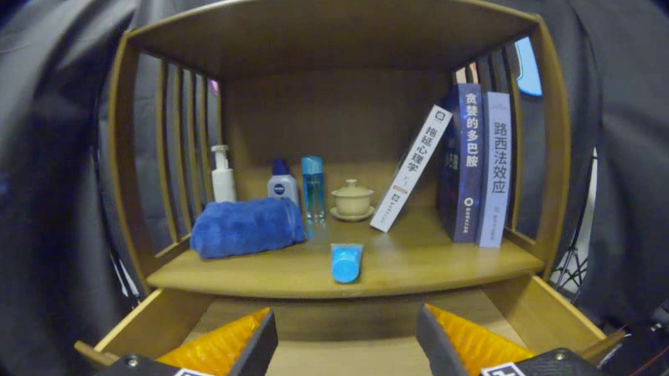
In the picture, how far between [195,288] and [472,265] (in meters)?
0.35

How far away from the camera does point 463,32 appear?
326 millimetres

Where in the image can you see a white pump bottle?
(222, 176)

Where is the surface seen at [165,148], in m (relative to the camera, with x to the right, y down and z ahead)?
(-0.257, -0.074, 0.359)

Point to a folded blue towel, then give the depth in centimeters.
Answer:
[246, 226], 37.0 centimeters

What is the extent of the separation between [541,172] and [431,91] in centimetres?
45.7

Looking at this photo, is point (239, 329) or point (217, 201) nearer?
point (239, 329)

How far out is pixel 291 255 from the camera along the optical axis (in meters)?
0.37

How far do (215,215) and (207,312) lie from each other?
188 mm

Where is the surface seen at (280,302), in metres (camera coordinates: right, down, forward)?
(-0.094, 0.221, 0.422)

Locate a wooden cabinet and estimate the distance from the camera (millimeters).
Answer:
(341, 31), 361 millimeters

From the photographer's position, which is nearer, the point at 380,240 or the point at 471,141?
the point at 471,141

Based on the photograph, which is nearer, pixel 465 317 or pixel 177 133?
pixel 465 317

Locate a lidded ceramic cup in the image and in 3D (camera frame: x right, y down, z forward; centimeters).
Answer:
(352, 199), at (3.3, 2.5, 50.5)

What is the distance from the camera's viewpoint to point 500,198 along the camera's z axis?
333 mm

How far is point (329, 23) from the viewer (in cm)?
33.2

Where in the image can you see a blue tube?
(346, 263)

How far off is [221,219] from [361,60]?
43.8 cm

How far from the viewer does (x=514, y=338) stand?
269 millimetres

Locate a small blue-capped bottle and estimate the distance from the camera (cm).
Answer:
[282, 186], 54.2 cm

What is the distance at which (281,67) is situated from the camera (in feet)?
1.71

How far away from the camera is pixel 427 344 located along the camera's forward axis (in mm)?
113

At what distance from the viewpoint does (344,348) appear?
1.007 ft
